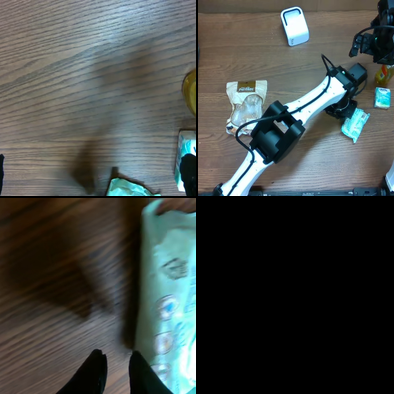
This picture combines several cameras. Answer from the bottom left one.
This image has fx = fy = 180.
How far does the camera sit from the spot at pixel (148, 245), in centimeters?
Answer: 7.7 cm
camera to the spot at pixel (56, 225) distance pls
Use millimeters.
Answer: 81 mm
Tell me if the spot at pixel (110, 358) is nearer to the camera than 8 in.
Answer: yes
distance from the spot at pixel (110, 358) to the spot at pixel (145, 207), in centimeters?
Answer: 10.0 cm
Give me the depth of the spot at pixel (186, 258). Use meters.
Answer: 0.073 m
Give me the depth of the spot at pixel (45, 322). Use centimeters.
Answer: 10.4 cm
